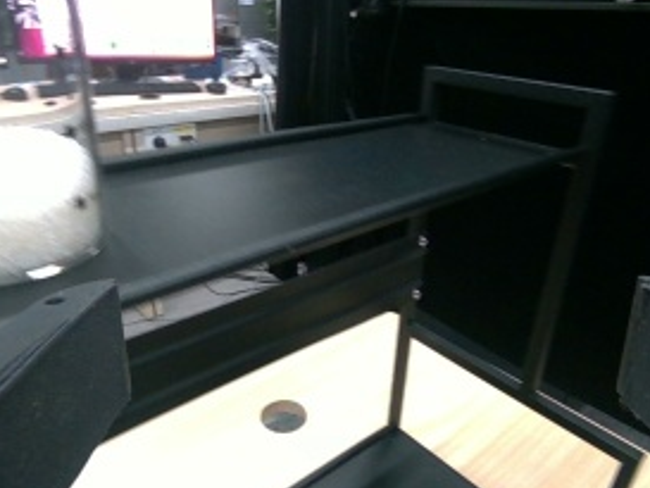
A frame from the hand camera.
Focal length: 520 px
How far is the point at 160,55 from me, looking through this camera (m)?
1.924 m

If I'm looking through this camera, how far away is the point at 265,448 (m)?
0.505 m

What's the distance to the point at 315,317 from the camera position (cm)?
33.9 cm

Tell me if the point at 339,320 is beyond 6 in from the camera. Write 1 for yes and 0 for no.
1

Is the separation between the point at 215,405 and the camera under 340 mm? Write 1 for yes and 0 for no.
0

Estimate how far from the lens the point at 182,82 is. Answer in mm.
1955 mm

